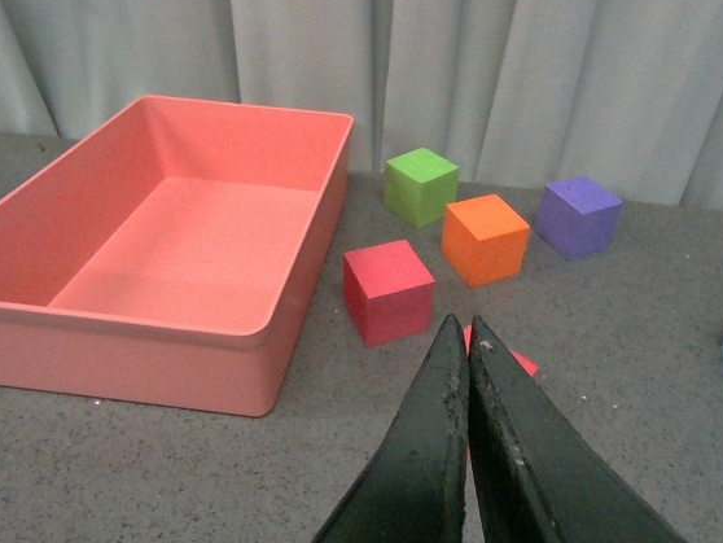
(1) Viewing this image upside down (turned, not mirrored), which side of the purple cube @ x=578, y=215 is the block @ x=388, y=283 on, right or left?
Solution: right
(2) Which way does the block @ x=388, y=283 slide in the picture if it's pulled toward the purple cube @ x=578, y=215, left or right?
Solution: right
